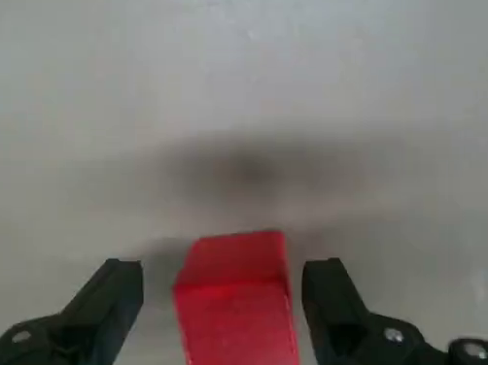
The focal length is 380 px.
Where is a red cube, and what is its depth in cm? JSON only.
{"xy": [231, 290], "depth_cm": 14.6}
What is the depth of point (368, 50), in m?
0.182
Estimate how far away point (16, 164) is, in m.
0.199
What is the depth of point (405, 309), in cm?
20.1
